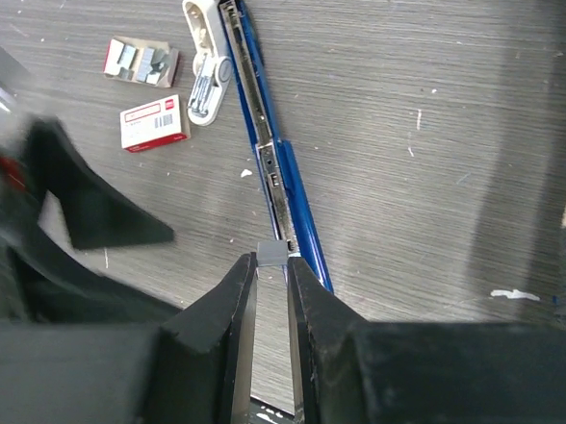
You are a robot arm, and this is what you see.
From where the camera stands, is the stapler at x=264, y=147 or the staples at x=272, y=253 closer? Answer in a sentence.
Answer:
Of the stapler at x=264, y=147 and the staples at x=272, y=253, the shallower in depth is the staples.
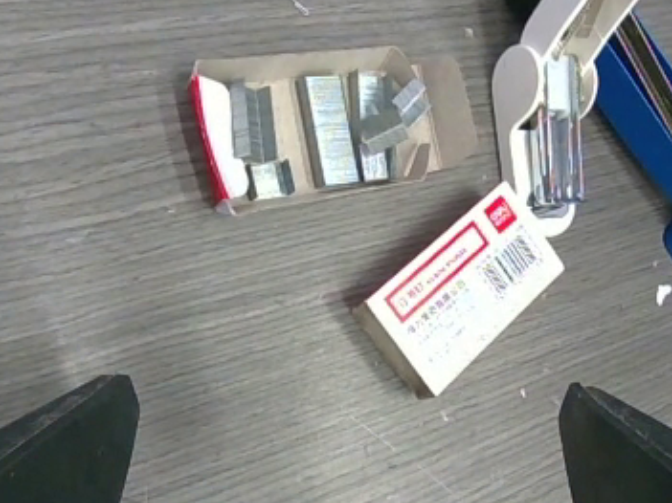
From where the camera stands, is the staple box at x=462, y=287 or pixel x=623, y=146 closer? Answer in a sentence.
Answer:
Of the staple box at x=462, y=287 and pixel x=623, y=146, the shallower in depth is the staple box at x=462, y=287.
